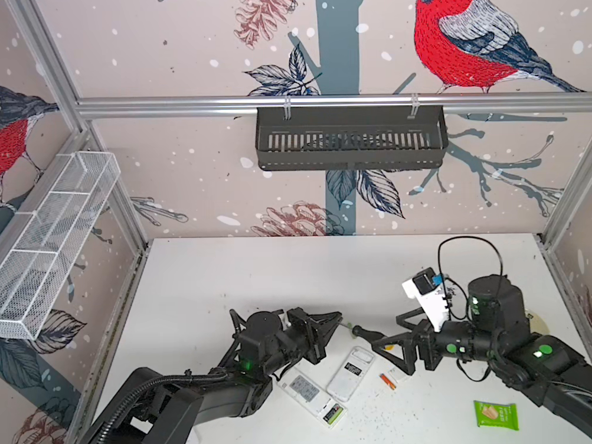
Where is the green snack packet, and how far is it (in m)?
(488, 415), 0.890 m
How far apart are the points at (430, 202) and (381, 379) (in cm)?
52.2
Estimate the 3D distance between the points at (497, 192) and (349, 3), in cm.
61.4
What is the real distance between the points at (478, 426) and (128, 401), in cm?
70.2
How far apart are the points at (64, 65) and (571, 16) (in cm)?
101.7
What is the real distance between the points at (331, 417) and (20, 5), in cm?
96.8
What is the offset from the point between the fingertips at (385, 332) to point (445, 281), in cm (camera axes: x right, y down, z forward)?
7.7, -8.8, -9.5
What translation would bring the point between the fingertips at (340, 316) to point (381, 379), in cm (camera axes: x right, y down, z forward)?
9.4, 14.7, 9.0
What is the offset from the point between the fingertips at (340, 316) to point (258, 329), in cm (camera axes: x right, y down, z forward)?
-14.1, 0.6, -15.9
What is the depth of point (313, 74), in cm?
92.8
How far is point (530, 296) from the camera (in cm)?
110.3
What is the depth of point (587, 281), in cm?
109.6
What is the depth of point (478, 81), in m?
0.938
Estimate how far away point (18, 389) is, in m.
0.790
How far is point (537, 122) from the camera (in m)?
0.999
